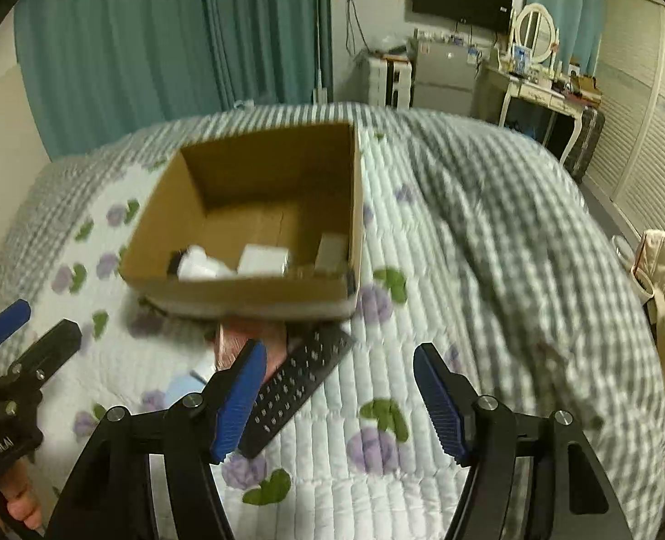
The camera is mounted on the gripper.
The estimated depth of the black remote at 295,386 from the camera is 22.4cm.
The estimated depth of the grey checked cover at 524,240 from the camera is 23.3cm.
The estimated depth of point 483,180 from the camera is 29.0cm.
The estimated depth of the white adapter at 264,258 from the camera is 28.9cm.
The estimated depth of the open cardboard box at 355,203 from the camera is 20.5cm.
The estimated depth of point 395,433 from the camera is 19.5cm.
